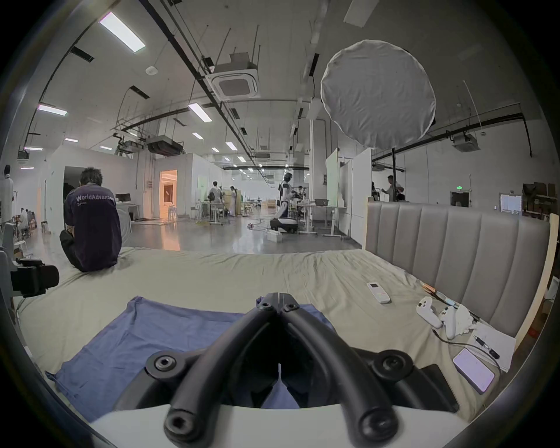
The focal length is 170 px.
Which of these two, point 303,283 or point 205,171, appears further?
point 205,171

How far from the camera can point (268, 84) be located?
4.43 meters

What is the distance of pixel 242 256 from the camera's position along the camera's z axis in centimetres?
98.3

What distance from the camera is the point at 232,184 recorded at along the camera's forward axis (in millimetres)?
7205

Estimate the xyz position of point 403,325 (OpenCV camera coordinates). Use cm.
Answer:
(36.5, 30.0, 33.9)

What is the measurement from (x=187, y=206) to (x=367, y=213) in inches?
284.10

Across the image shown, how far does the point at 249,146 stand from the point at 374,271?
8268 millimetres

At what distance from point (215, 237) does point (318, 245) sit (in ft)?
7.67

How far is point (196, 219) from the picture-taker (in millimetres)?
6190

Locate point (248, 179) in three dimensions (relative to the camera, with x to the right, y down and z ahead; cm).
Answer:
(-141.2, -200.9, 721.1)

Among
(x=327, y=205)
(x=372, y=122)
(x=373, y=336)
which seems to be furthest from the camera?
(x=327, y=205)

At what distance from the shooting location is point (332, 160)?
4.10 m

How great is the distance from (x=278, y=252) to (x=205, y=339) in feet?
7.75

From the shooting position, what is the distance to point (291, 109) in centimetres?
581.5

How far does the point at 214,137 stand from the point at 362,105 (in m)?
7.72

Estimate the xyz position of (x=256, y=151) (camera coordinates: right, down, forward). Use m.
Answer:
(-1.185, -3.592, 7.618)

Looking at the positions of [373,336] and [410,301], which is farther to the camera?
[410,301]

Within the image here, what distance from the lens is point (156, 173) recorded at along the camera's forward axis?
6.16 m

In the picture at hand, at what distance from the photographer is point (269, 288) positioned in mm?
628

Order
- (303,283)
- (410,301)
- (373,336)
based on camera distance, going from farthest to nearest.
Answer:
(303,283) → (410,301) → (373,336)

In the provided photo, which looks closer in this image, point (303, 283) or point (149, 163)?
point (303, 283)

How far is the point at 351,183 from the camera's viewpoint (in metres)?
3.35

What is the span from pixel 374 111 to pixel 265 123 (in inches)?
279.68
